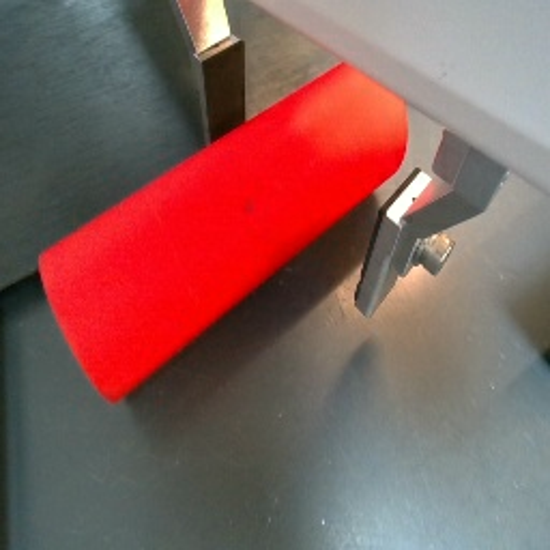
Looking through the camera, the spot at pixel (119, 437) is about 5 in away.
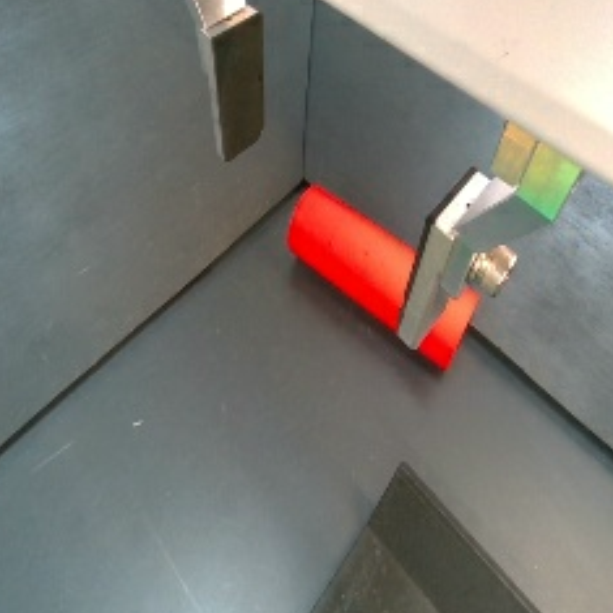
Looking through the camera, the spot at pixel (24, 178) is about 11 in away.
